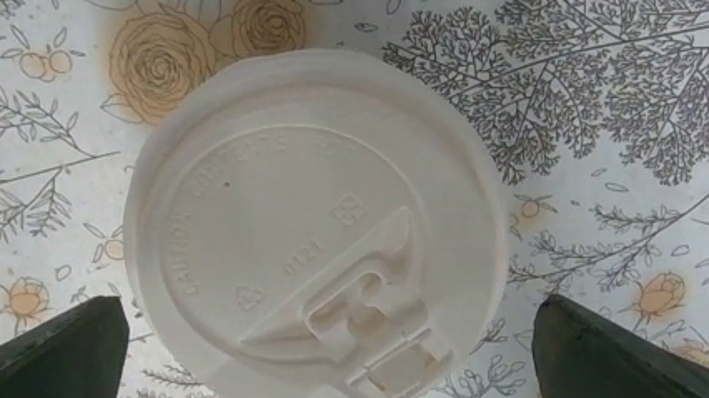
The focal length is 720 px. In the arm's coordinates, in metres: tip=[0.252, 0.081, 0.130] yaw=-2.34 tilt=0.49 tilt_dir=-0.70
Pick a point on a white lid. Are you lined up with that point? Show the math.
White lid: at (315, 222)
Going straight down, the gripper lands at: (328, 283)
Gap right in the picture ≈ -0.003 m
Gap up in the picture ≈ 0.015 m
Picture right, in the arm's axes = (cos(yaw), sin(yaw)) = (cos(-2.34), sin(-2.34)) = (-0.696, -0.718)
Picture up, in the arm's axes = (-sin(yaw), cos(yaw)) = (0.718, -0.696)
Move = gap right * picture right + gap up * picture up = -0.003 * (-0.696, -0.718) + 0.015 * (0.718, -0.696) = (0.013, -0.008) m
Target = tip + move = (0.252, 0.081) + (0.013, -0.008) = (0.265, 0.073) m
Length of the move = sqrt(0.013^2 + (-0.008)^2) = 0.015 m
Lined up (within 0.02 m)? 0.015 < 0.02, so yes
